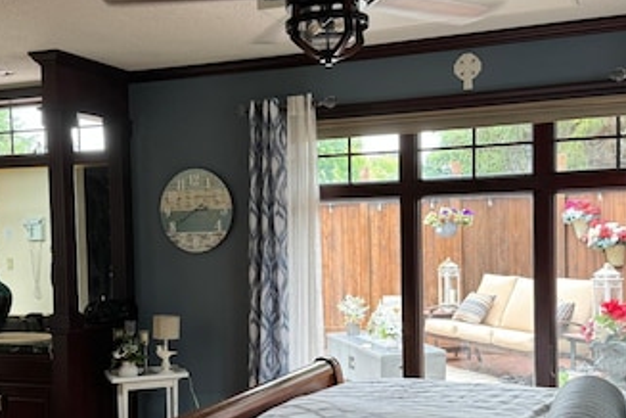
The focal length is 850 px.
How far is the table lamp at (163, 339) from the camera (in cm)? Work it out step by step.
Opposite edges: (165, 314), (165, 371)
Actual span ~ 34.0 cm
Span in the image = 371 - 314 = 57 px
Depth = focal length * actual span / span in the image = 850 * 34.0 / 57 = 507.0 cm
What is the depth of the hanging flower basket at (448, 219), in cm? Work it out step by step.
Opposite edges: (424, 218), (472, 223)
Actual span ~ 27.9 cm
Span in the image = sqrt((472 - 424)**2 + (223 - 218)**2) = 48 px
Depth = focal length * actual span / span in the image = 850 * 27.9 / 48 = 494.1 cm
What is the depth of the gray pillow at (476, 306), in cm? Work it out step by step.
Opposite edges: (453, 318), (493, 295)
Actual span ~ 26.6 cm
Span in the image = sqrt((493 - 453)**2 + (318 - 295)**2) = 46 px
Depth = focal length * actual span / span in the image = 850 * 26.6 / 46 = 491.5 cm
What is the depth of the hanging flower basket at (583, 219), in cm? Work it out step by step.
Opposite edges: (583, 196), (583, 242)
Actual span ~ 24.2 cm
Span in the image = 242 - 196 = 46 px
Depth = focal length * actual span / span in the image = 850 * 24.2 / 46 = 447.2 cm
